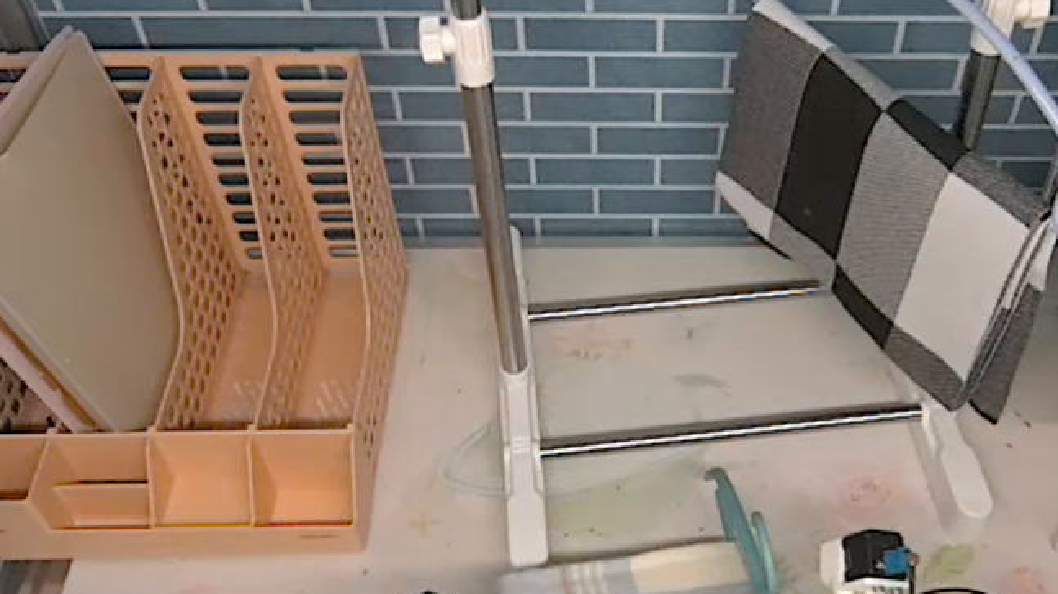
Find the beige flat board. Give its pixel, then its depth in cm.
(71, 256), 101.8 cm
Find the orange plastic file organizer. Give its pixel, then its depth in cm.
(283, 324), 105.6 cm
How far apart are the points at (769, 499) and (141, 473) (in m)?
0.518
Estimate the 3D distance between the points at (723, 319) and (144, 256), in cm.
52.5
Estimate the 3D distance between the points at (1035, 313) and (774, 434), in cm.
26.3
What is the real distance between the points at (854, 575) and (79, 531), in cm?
64.2
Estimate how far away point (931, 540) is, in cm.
102.2
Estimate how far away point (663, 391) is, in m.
1.127
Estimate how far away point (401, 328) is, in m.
1.164
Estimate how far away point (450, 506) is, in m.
1.045
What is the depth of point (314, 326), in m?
1.150
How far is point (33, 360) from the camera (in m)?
0.912
